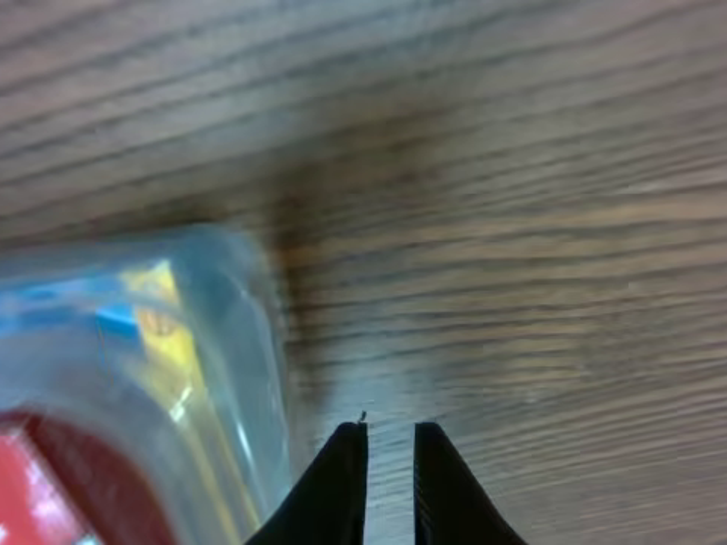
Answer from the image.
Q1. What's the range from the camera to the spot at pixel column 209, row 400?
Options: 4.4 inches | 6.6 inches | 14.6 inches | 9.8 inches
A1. 6.6 inches

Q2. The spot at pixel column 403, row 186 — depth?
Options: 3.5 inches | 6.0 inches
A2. 6.0 inches

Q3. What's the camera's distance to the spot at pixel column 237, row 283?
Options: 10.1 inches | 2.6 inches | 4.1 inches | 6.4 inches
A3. 6.4 inches

